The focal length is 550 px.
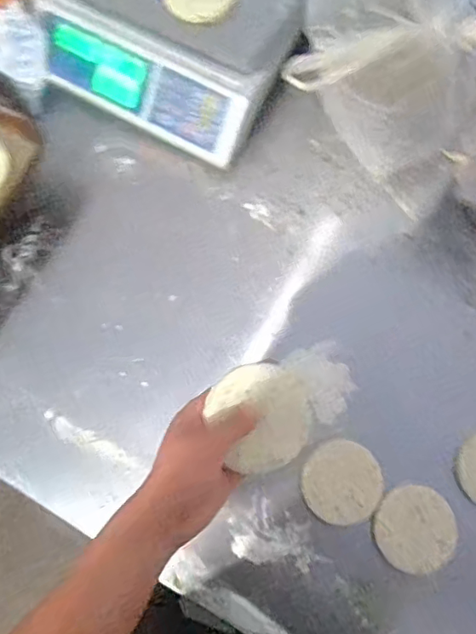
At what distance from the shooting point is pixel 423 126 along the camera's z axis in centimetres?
67.3

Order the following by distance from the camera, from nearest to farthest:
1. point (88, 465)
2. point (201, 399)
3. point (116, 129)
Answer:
point (201, 399), point (88, 465), point (116, 129)

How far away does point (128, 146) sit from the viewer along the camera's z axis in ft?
2.602

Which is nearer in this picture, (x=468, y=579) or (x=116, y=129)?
(x=468, y=579)

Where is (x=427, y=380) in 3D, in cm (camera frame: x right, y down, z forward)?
(24.4, 8.2, 70.2)

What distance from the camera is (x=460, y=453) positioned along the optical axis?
680 millimetres

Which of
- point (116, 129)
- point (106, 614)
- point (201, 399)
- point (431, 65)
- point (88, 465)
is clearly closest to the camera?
point (106, 614)

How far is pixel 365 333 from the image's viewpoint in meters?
0.725

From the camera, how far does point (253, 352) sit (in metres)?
0.727

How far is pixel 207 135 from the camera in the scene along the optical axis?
73.9 cm

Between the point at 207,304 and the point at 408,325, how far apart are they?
26.9 cm

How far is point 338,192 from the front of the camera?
29.87 inches

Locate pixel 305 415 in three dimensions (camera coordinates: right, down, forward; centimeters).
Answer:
(6.2, 9.1, 51.0)

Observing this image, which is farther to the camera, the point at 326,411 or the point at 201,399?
the point at 326,411

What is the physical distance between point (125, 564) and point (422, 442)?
0.410 meters

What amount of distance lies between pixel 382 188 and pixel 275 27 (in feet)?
0.839

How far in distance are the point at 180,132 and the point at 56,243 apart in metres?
0.228

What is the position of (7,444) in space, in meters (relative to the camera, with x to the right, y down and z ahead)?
(-0.286, 0.158, 0.714)

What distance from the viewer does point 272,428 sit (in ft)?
1.634

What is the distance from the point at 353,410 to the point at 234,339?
18.0cm

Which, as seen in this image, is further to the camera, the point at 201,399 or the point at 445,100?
the point at 445,100

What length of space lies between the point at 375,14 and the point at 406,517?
0.605 m

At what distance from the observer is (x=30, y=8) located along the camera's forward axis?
737 mm
